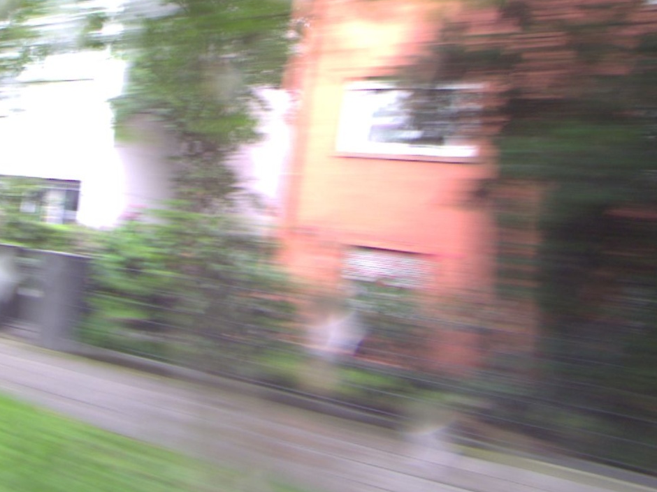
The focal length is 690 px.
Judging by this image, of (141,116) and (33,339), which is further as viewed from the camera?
(141,116)

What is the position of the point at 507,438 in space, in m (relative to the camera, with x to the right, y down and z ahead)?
(1.98, 2.13, 8.30)

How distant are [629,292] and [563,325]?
86cm

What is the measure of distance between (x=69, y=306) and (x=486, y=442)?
18.1 feet

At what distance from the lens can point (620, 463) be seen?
25.3ft

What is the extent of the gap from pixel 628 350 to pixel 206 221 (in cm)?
449

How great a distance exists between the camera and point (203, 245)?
3673 mm

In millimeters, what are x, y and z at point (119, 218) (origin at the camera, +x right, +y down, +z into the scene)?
(-5152, -667, 16443)

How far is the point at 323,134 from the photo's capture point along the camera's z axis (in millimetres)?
13112

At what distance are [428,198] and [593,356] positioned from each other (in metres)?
5.87

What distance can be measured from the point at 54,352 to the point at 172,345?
2001 millimetres

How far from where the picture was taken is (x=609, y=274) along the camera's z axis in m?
6.74

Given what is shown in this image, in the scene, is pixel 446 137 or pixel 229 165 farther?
pixel 229 165

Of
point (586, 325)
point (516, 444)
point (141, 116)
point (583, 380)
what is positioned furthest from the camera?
point (141, 116)

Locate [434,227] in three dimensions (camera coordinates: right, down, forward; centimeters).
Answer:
(173, -31, 1232)

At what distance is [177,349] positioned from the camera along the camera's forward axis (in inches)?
393

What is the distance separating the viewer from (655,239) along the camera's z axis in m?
6.66

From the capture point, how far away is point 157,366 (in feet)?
27.6

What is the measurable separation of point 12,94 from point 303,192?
682 cm

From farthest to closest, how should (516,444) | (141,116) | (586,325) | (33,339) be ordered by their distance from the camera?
(141,116)
(33,339)
(516,444)
(586,325)

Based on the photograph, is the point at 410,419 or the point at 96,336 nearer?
the point at 410,419

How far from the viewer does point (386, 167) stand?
41.6ft

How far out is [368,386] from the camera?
385 inches
